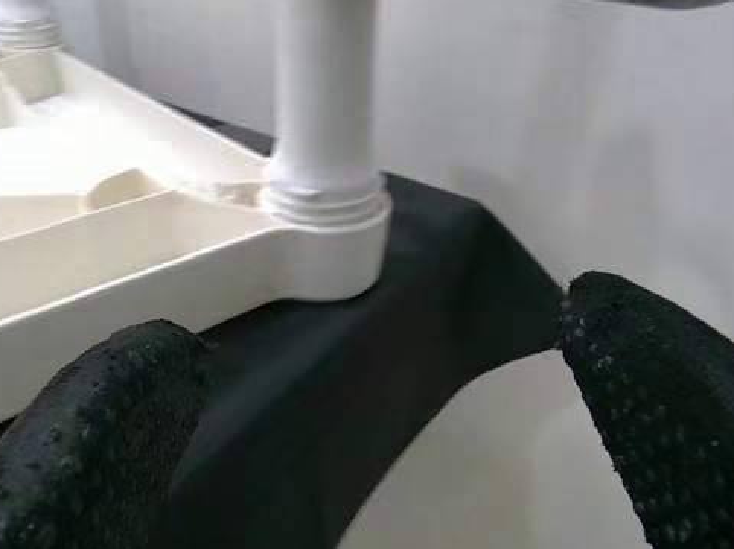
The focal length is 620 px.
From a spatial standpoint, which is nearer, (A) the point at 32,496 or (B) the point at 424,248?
(A) the point at 32,496

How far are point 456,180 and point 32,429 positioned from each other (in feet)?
1.46

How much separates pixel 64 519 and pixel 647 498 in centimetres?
6.6

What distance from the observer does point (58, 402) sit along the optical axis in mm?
69

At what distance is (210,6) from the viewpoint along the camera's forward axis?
1.844 feet

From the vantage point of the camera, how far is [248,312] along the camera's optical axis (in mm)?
291

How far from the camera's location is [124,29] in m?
0.64

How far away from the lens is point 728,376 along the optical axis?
0.232 ft

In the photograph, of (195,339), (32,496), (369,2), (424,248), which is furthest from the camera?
(424,248)

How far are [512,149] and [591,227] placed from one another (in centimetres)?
8.0

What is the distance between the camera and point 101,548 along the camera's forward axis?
0.07 meters

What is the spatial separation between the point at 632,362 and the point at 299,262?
0.741 ft

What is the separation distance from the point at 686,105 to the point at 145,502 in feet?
1.35

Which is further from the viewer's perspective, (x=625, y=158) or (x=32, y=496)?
(x=625, y=158)

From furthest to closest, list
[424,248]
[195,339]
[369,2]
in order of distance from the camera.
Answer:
[424,248], [369,2], [195,339]

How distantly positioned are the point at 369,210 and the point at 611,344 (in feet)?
0.73

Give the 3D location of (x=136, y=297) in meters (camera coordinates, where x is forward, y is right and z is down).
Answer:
(0.235, -0.089, 0.009)

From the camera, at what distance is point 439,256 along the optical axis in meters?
0.36

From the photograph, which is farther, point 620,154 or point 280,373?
point 620,154

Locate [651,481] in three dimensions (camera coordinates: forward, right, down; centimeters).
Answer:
(7.5, 3.5, 2.5)

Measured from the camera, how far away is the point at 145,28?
621 millimetres

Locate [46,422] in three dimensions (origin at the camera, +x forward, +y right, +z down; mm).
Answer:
(66, -35, 16)

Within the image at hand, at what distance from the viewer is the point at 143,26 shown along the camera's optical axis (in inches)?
24.49
